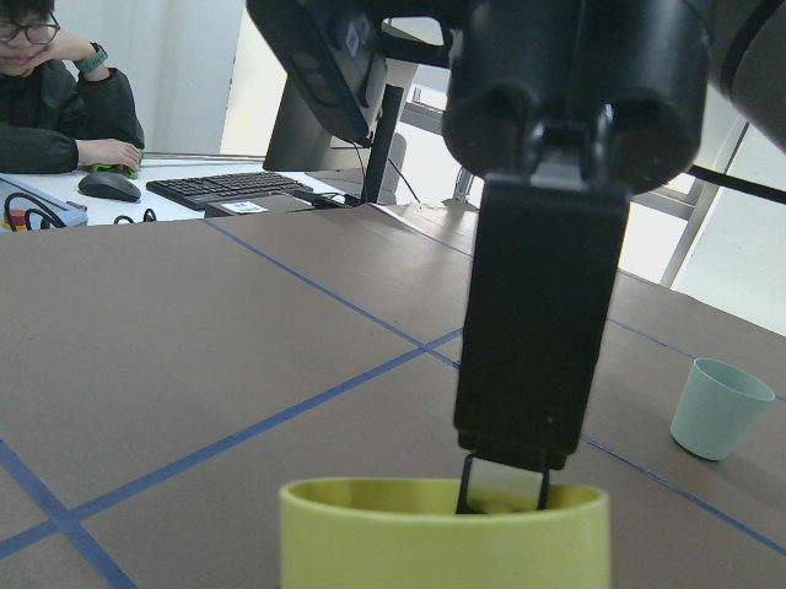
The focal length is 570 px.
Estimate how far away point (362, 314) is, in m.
0.677
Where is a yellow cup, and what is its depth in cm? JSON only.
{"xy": [353, 533], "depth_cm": 11.1}
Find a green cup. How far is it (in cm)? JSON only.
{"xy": [725, 399], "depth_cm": 55.2}
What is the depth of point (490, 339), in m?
0.118
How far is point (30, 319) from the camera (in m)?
0.484
